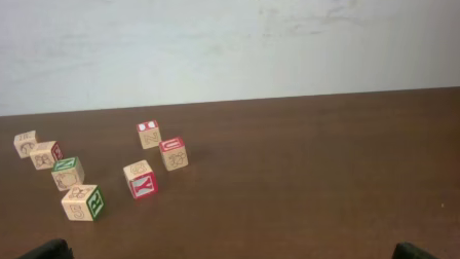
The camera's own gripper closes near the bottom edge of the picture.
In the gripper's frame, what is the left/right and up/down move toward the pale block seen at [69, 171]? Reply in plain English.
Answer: To line the gripper up with the pale block seen at [69, 171] in its own frame, it should move 20.6 cm to the left and 14.6 cm down.
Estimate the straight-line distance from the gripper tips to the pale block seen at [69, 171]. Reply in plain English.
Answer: Measured at the fingertips, my distance to the pale block seen at [69, 171] is 38.7 cm.
